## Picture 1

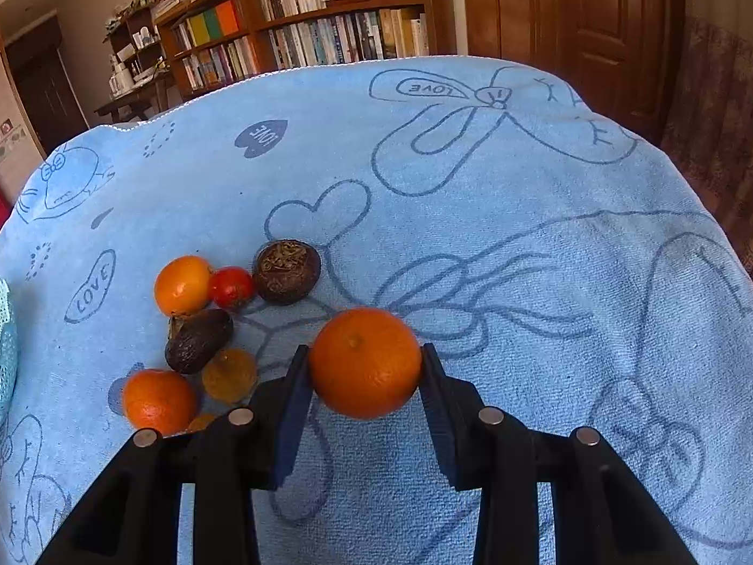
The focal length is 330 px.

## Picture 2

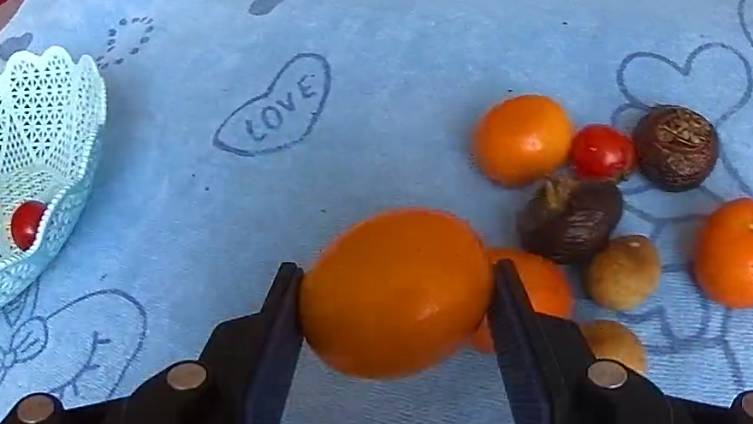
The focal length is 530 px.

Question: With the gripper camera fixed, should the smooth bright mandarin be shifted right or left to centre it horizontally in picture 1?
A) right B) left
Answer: A)

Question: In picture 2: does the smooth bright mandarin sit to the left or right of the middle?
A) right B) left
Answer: A)

